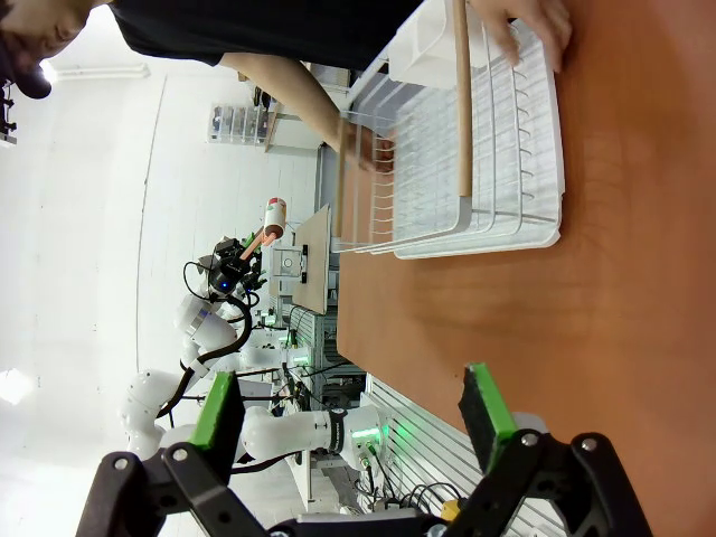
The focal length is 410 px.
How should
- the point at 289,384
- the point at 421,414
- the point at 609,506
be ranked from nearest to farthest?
the point at 609,506 < the point at 421,414 < the point at 289,384

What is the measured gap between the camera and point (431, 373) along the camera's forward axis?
2.391ft

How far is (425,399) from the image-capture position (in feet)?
2.422

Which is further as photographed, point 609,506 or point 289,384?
point 289,384

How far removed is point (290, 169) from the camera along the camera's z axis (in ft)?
12.806

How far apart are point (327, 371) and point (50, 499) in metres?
3.186

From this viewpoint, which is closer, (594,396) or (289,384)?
(594,396)

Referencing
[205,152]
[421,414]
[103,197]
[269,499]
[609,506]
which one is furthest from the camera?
[205,152]

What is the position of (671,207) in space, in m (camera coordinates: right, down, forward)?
(0.280, -0.062, 0.282)

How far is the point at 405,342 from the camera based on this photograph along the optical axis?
0.857 metres

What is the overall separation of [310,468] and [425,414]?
133.6 cm

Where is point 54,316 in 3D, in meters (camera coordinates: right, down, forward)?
(-2.784, 0.362, 2.955)

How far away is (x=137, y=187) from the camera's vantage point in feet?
10.898

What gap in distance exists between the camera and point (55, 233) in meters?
2.992

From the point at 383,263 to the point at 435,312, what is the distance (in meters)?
0.320

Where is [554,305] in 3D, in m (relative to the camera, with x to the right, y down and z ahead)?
(0.229, 0.035, 0.437)

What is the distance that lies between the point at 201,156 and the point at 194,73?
0.951m

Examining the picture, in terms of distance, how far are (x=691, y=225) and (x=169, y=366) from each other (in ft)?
12.453

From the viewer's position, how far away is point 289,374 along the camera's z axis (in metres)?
2.481

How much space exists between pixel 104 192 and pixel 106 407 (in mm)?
1985

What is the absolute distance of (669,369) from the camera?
0.275 meters

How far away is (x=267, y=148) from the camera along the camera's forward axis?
3770mm

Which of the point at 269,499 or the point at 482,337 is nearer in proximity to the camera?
the point at 482,337
